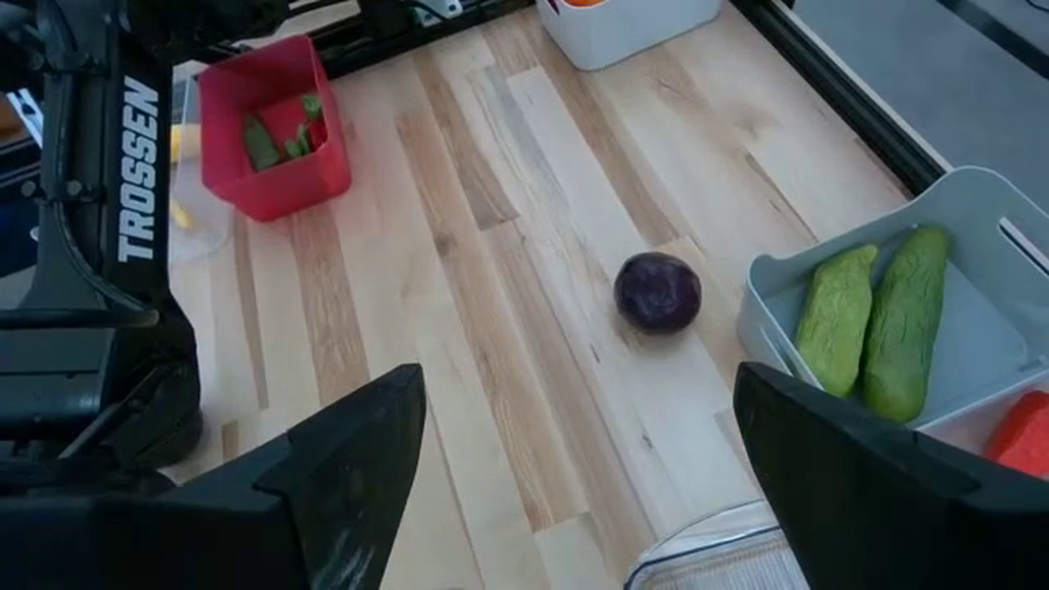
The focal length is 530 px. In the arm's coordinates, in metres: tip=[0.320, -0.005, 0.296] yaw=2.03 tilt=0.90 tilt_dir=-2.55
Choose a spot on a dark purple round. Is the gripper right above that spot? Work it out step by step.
Dark purple round: pixel (658, 281)
Going straight down, the gripper lands at: (621, 543)
Error right in the picture ~ 0.041 m
Error up in the picture ~ 0.169 m
Picture right, in the arm's axes = (cos(yaw), sin(yaw)) = (cos(2.03), sin(2.03)) = (-0.443, 0.896)
Picture up, in the arm's axes = (-sin(yaw), cos(yaw)) = (-0.896, -0.443)
Move = error right * picture right + error up * picture up = 0.041 * (-0.443, 0.896) + 0.169 * (-0.896, -0.443) = (-0.170, -0.038) m
New position = tip + move = (0.320, -0.005) + (-0.170, -0.038) = (0.150, -0.043) m
Length of the move = sqrt((-0.170)**2 + (-0.038)**2) = 0.174 m
Lined up (within 0.02 m)? 0.174 >= 0.02, so no
